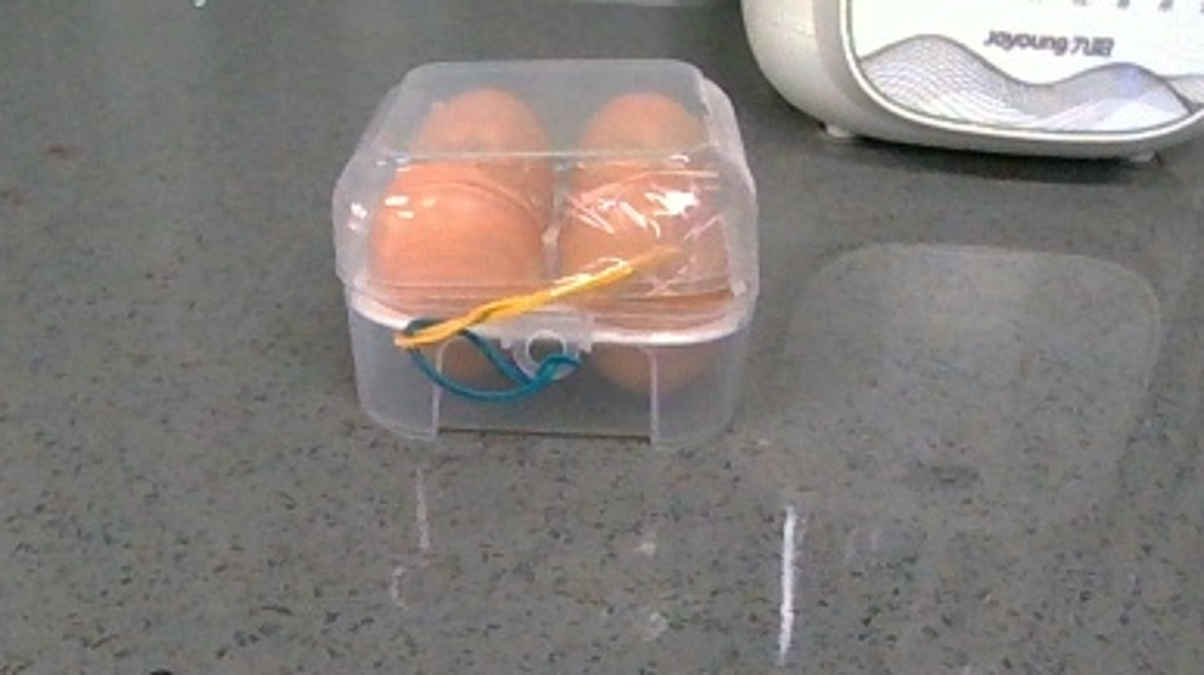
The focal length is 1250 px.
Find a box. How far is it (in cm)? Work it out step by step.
Pixel: (546, 222)
Edge pixels: (337, 251), (754, 251)
Size in the image = 754 − 337 = 417 px
Physical size ≈ 9.5 cm
Distance from the camera = focal length × physical size / size in the image = 1250 × 9.5 / 417 = 28.5 cm
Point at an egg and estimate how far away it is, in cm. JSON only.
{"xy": [493, 129], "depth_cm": 31.4}
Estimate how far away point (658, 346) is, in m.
0.28
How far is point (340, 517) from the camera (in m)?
0.27
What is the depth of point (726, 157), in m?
0.28
